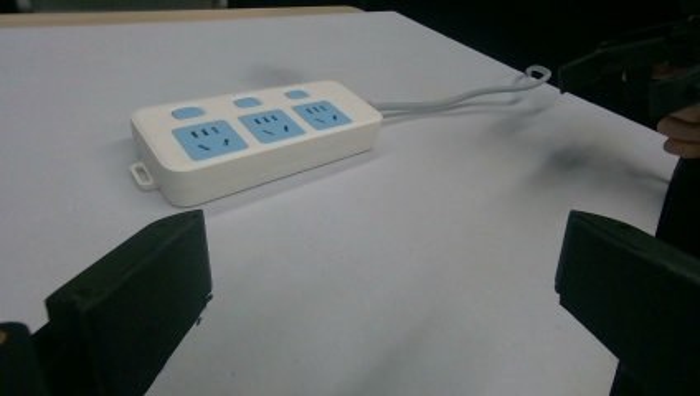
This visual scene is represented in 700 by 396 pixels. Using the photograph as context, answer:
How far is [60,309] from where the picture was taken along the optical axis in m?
0.052

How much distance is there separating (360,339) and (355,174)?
0.424 ft

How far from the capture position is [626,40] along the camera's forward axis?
30.8 centimetres

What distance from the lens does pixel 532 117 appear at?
16.77 inches

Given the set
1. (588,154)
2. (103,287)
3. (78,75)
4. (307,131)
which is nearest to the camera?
(103,287)

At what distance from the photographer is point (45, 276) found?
161mm

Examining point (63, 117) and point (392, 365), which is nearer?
point (392, 365)

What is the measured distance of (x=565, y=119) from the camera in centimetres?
44.6

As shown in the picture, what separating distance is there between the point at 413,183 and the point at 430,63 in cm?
27.9

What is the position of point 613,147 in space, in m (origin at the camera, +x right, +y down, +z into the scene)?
(0.306, -0.059, 0.414)

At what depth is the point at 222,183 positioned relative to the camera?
0.210 meters

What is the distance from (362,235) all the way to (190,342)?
11.1cm

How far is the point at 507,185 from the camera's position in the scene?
305 millimetres

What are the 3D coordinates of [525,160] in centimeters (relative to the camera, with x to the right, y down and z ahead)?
(16.9, -3.6, 34.3)

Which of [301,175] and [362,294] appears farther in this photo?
[301,175]

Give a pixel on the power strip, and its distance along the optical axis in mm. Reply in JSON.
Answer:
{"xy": [255, 136], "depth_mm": 224}

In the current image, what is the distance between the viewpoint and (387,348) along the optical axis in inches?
6.74

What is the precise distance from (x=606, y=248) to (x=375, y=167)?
21.2 centimetres
